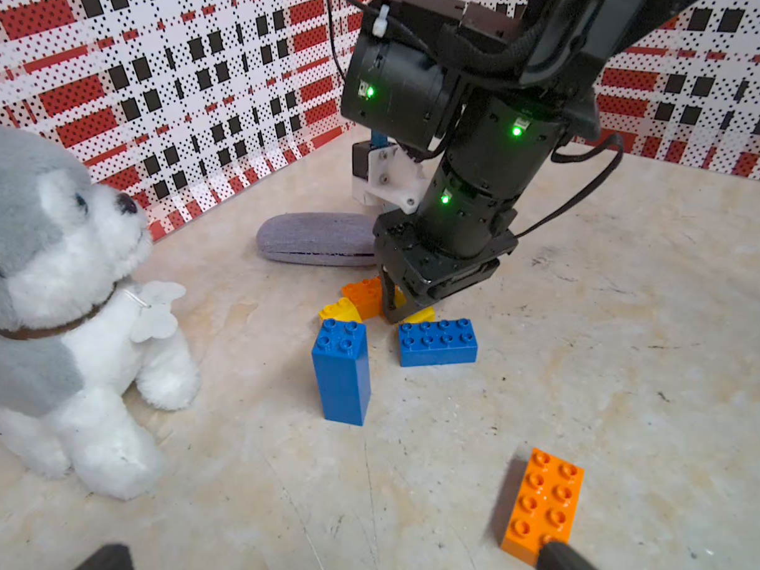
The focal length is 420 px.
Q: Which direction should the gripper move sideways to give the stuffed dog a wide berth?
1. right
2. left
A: 1.
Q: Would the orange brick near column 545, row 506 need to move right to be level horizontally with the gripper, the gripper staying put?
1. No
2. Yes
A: 1.
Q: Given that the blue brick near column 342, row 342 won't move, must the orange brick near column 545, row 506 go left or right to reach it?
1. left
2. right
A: 1.
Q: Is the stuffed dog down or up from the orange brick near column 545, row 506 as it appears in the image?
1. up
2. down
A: 1.
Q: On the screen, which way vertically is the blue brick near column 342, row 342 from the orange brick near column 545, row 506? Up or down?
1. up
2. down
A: 1.
